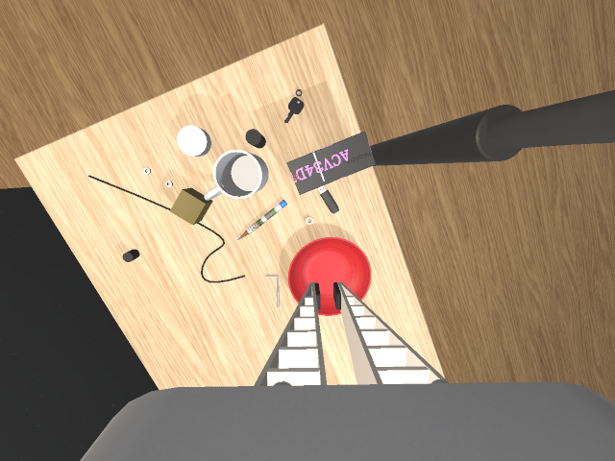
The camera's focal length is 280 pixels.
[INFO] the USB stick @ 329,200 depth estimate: 483 millimetres.
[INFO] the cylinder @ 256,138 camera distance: 402 millimetres.
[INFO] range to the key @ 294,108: 456 millimetres.
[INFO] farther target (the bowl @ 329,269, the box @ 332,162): The bowl.
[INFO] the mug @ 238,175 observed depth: 474 millimetres.
